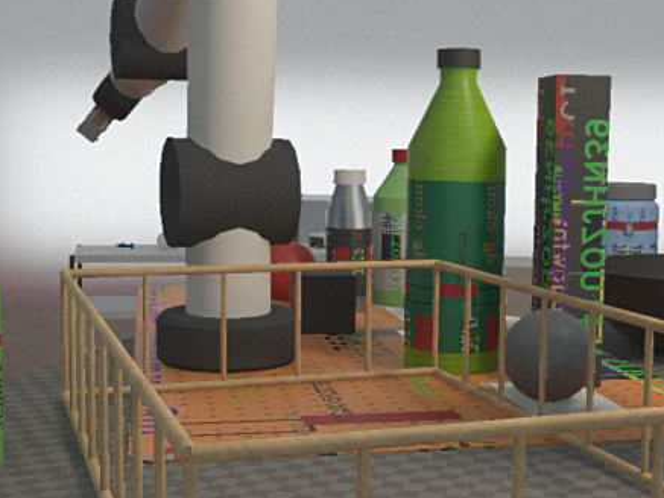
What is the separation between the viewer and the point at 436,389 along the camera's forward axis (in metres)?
0.716

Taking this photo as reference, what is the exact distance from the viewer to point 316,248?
111.09 inches

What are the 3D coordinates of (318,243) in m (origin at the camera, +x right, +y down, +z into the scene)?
(-0.034, -0.013, 2.816)

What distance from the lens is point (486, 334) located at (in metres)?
0.761

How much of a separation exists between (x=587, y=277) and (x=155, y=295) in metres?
0.537

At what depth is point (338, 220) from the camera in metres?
1.017

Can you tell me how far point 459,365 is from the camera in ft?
2.483

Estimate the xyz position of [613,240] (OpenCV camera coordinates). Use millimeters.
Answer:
(248, -7, 985)

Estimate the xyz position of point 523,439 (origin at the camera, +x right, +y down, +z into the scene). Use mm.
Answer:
(55, 55, 323)

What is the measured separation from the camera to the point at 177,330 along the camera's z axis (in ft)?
2.511

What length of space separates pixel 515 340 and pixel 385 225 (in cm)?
40.3

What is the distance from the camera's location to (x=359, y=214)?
3.332 ft

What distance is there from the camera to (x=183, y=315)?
2.580 feet

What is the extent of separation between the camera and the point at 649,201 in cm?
99.1
